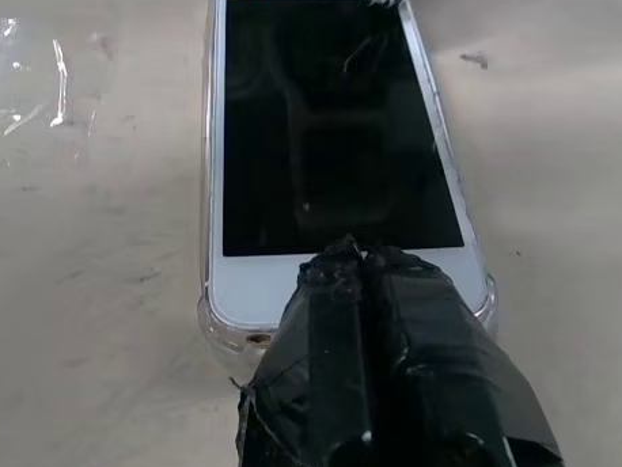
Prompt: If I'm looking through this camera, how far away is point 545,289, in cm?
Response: Somewhere near 11.3cm.

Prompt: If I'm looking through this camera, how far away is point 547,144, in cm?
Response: Somewhere near 13.3cm.

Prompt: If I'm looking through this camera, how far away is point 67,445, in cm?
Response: Somewhere near 9.7cm.

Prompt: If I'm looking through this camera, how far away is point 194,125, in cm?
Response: Somewhere near 13.5cm.

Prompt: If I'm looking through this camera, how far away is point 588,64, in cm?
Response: Somewhere near 14.7cm.

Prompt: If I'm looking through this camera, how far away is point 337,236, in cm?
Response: Somewhere near 11.0cm.

